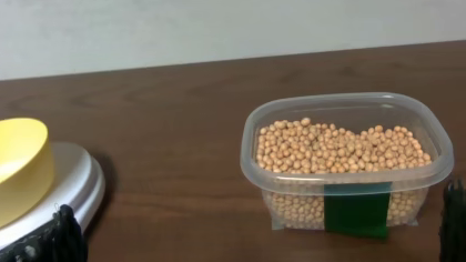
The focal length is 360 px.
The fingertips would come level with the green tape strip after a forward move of 5.6 inches.
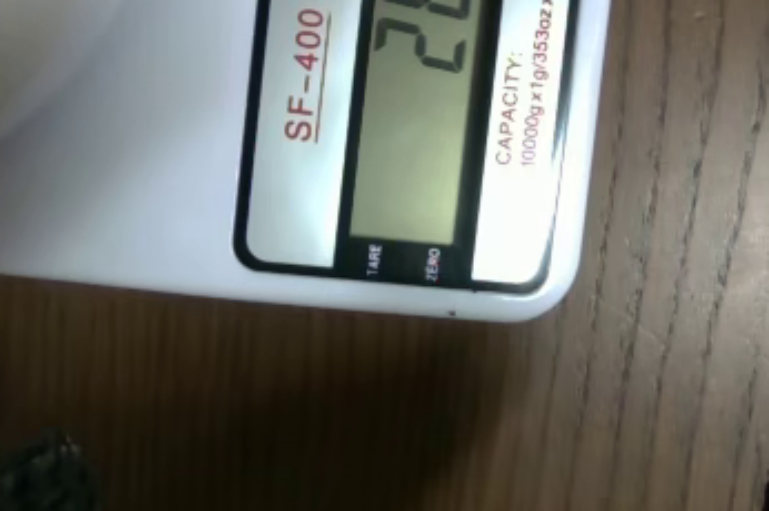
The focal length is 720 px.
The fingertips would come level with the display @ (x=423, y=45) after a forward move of 2.3 inches.
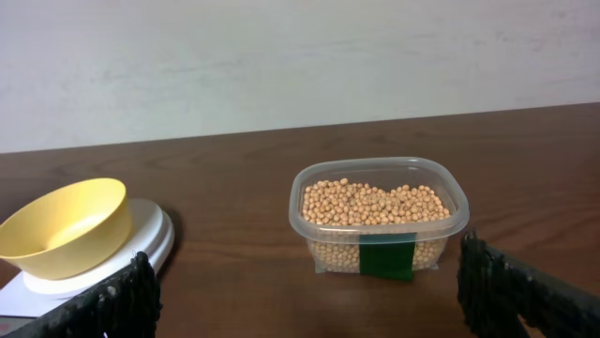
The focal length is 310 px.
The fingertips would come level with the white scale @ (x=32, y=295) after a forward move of 5.6 inches.
